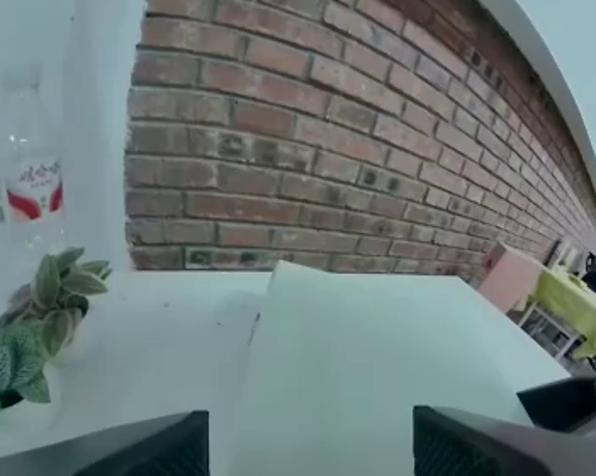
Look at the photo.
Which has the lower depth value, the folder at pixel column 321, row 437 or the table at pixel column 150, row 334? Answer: That's the folder.
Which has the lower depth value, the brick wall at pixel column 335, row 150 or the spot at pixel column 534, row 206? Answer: That's the brick wall at pixel column 335, row 150.
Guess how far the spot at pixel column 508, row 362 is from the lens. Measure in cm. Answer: Around 28 cm.
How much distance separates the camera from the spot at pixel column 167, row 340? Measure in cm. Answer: It's 21 cm away.
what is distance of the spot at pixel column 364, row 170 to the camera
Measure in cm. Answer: Estimated at 60 cm.
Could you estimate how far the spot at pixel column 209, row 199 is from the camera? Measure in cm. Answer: I'd estimate 50 cm.
